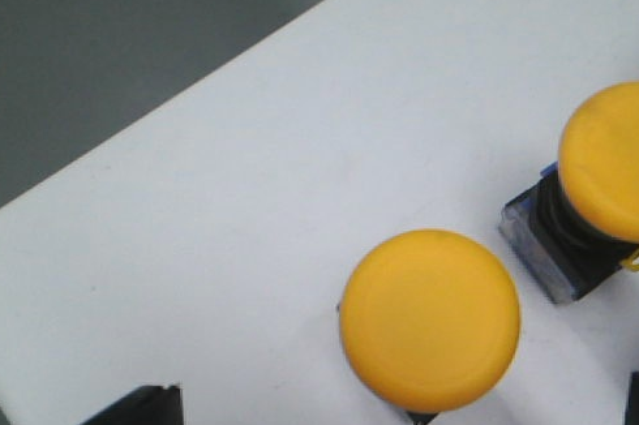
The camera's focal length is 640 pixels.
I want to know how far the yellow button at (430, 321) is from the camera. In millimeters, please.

130 millimeters.

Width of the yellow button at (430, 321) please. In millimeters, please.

38 millimeters.

